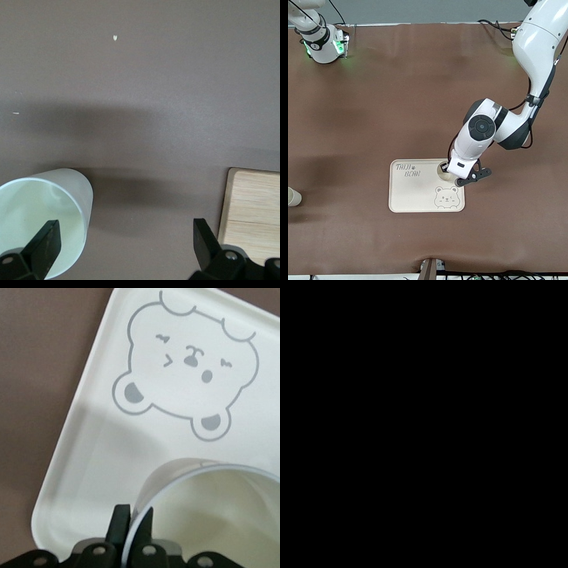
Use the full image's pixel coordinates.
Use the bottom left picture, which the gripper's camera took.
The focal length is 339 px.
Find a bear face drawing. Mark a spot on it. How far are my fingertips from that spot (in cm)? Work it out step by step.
Where the fingertips would meet: pixel (132, 537), depth: about 16.4 cm
Bear face drawing: pixel (188, 366), depth: about 24.7 cm
Ahead = object depth - fingertip depth = 24.7 - 16.4 = 8.3 cm
Right of the fingertips: about 3.5 cm
Down from the fingertips: about -9.3 cm
Total distance = sqrt(ahead^2 + right^2 + down^2) = sqrt(8.3^2 + 3.5^2 + (-9.3)^2) = 12.9 cm
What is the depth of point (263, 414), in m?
0.261
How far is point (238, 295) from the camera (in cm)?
25.1
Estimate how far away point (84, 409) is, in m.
0.239
